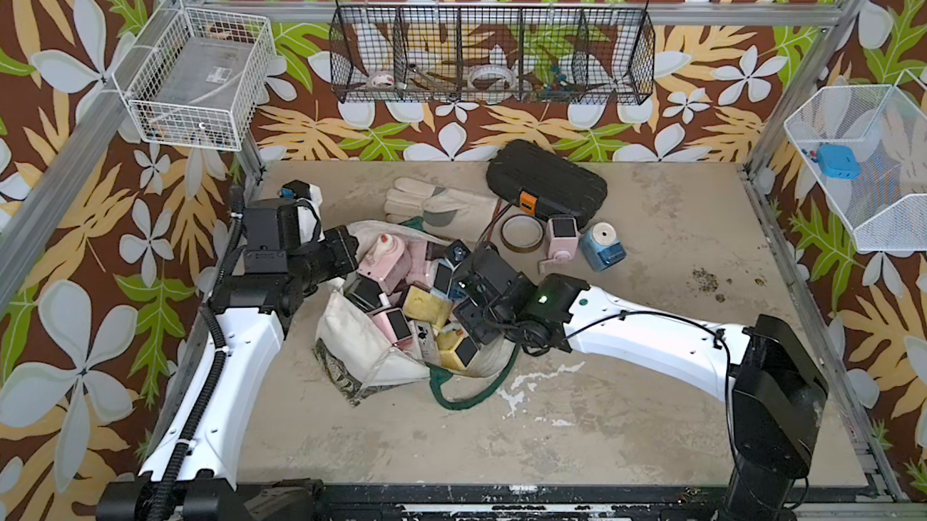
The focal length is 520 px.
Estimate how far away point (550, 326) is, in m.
0.58
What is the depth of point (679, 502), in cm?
80.6
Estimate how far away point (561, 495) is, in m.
0.81
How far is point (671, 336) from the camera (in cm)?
51.3
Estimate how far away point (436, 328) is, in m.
0.88
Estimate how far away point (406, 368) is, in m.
0.78
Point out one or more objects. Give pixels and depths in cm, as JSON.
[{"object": "blue pencil sharpener", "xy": [602, 248], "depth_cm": 100.7}, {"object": "black hard case", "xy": [573, 194], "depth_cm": 109.5}, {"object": "yellow pencil sharpener", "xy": [418, 302], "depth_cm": 87.6}, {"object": "brown tape roll", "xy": [521, 232], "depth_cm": 109.2}, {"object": "large pink pencil sharpener", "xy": [384, 260], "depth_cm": 84.5}]
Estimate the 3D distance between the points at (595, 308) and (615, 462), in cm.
39.8
